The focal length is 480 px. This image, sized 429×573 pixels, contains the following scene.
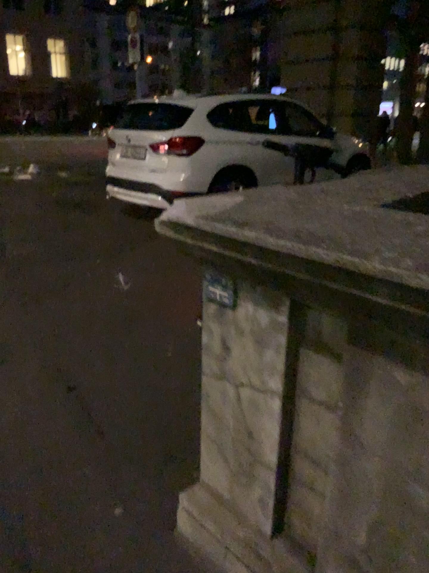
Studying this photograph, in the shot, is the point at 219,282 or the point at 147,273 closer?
the point at 219,282

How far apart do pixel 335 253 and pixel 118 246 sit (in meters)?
4.31

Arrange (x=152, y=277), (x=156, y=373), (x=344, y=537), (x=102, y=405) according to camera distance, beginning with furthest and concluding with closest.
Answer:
(x=152, y=277)
(x=156, y=373)
(x=102, y=405)
(x=344, y=537)

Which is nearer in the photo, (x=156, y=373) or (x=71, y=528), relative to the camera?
(x=71, y=528)

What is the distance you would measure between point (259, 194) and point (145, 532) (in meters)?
1.15

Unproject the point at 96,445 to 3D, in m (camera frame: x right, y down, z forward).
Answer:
(-0.48, 0.68, 1.97)

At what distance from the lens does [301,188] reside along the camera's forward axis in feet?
4.31

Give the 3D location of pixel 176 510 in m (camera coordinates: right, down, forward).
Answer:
(-0.12, 0.76, 1.58)

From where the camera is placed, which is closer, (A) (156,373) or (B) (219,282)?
(B) (219,282)

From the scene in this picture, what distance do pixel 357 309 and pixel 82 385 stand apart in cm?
185

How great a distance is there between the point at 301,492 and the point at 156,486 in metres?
0.72

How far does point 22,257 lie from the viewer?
457 centimetres

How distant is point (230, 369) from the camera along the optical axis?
49.8 inches

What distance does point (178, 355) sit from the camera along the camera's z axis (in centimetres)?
273

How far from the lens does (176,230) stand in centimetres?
117

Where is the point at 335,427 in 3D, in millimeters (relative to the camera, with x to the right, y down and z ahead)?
(275, 332, 1082)

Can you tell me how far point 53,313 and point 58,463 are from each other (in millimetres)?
1611

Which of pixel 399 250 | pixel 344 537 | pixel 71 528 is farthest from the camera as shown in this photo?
pixel 71 528

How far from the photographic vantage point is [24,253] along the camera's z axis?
15.4 feet

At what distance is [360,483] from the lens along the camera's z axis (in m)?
1.01

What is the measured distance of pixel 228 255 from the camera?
1073 millimetres

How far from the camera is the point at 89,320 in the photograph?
321 centimetres

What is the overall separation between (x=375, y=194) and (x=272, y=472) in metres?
0.76
